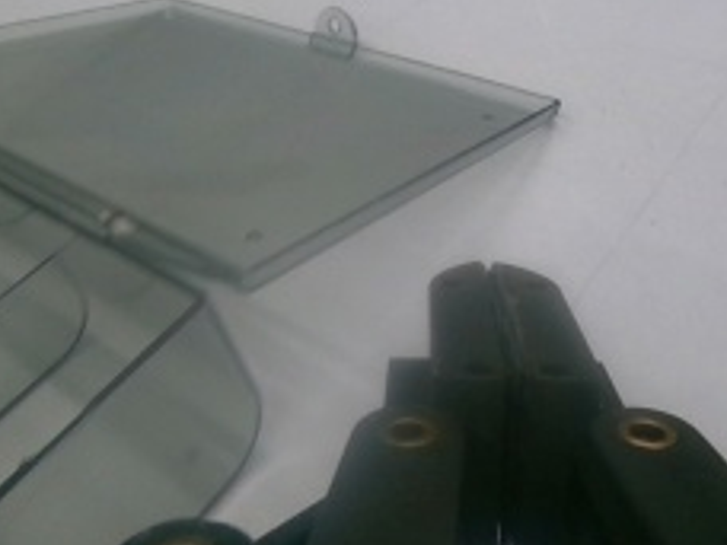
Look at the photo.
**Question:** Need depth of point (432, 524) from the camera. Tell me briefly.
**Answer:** Maybe 0.058 metres.

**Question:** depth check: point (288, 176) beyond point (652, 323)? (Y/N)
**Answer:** Y

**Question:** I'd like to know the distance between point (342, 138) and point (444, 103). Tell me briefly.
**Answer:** approx 0.034 metres

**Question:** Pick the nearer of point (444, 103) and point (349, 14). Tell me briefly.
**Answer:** Point (444, 103) is closer.

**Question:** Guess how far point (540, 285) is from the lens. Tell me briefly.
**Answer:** About 0.101 metres from the camera.

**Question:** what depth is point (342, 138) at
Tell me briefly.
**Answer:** 0.216 metres from the camera.

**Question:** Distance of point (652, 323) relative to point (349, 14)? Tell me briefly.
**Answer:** Close to 0.179 metres.

